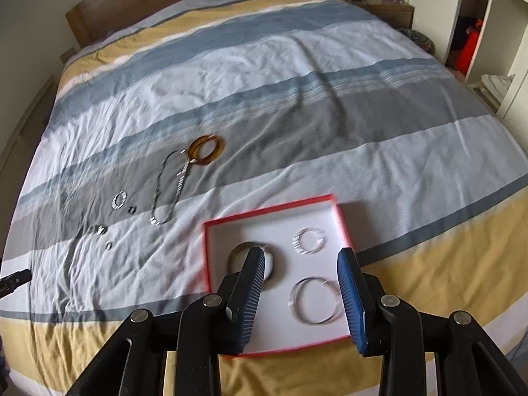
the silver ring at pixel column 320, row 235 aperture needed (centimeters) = 4.9
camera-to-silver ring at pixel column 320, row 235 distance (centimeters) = 37.2
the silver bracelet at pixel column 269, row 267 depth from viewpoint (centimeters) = 35.2
